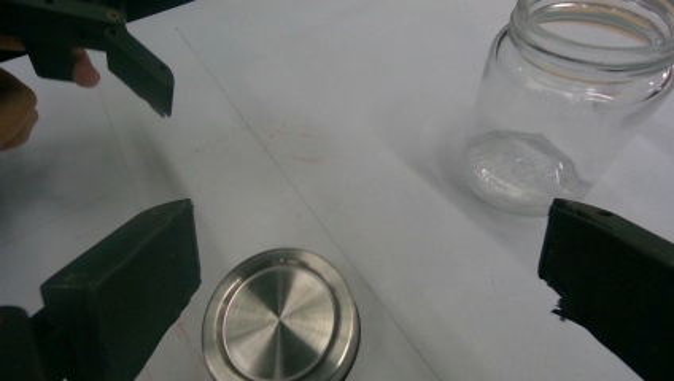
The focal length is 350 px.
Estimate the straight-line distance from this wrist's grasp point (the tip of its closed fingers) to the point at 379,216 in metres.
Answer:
0.10

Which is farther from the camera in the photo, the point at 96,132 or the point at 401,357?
the point at 96,132

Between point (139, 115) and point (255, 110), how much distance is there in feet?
0.33

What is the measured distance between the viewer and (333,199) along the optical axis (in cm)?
21.8

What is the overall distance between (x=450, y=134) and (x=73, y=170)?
276 mm

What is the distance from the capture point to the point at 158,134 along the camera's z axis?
0.27 metres

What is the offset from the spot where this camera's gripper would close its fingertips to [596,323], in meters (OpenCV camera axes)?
(0.048, 0.023, -0.037)

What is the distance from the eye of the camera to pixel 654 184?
20.1cm

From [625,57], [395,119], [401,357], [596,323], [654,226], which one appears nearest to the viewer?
[596,323]

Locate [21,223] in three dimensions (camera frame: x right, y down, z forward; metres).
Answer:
(-0.210, 0.022, 0.229)

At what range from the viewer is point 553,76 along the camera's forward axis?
0.14m

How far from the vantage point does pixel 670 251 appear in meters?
0.07

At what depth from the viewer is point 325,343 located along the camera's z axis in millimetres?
149

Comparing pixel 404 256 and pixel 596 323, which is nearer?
pixel 596 323

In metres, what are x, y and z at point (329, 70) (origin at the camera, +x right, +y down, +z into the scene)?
(-0.006, -0.105, 0.302)

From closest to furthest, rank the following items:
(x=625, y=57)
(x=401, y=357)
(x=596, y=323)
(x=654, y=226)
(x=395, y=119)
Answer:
(x=596, y=323) < (x=625, y=57) < (x=401, y=357) < (x=654, y=226) < (x=395, y=119)

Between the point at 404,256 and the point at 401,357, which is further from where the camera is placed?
the point at 404,256

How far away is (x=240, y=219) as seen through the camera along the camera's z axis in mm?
215

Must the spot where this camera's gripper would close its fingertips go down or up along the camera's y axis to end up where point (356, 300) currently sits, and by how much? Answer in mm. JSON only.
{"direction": "down", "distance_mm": 51}

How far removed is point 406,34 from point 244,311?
28.4 centimetres

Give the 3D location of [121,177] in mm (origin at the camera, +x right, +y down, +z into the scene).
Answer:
(-154, -9, 246)

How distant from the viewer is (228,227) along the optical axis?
0.696 feet

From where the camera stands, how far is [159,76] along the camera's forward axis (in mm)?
157

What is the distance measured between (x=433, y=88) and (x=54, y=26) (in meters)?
0.24

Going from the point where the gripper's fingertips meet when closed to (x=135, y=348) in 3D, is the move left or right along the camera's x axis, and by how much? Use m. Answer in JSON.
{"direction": "left", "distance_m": 0.045}

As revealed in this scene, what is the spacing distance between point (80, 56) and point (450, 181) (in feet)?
0.69

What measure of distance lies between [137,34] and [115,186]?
0.22 m
